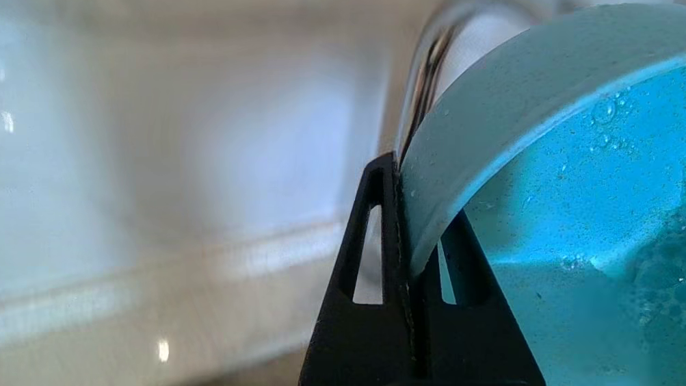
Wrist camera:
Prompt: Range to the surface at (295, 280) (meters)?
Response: Approximately 0.469 m.

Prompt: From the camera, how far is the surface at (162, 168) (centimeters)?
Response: I'd estimate 38.5 cm.

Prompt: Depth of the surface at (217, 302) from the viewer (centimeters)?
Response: Maybe 44.4 cm.

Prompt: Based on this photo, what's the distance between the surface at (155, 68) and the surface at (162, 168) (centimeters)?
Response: ~9.0 cm

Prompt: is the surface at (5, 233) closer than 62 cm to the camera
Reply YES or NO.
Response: YES.

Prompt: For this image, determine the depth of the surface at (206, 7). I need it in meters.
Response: I'd estimate 0.322 m.

